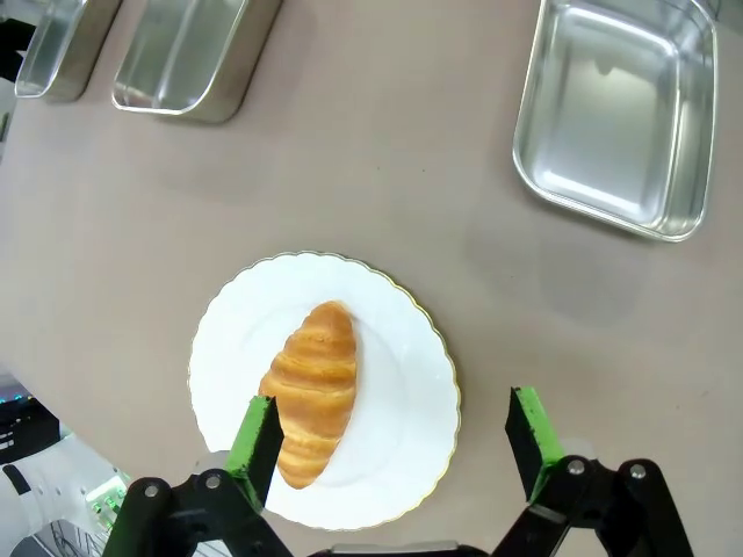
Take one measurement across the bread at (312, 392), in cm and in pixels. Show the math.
True size ≈ 6.5 cm
Endpoints: (269, 369), (351, 414)
Size in the image = sqrt((351 - 269)^2 + (414 - 369)^2) = 94 px
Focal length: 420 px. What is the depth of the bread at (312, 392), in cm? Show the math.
Depth = focal length * true size / size in the image = 420 * 6.5 / 94 = 29.0 cm
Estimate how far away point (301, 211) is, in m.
0.31
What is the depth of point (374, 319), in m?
0.28
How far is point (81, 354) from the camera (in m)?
0.39
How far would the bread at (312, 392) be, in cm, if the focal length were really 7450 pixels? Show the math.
Depth = focal length * true size / size in the image = 7450 * 6.5 / 94 = 515.2 cm
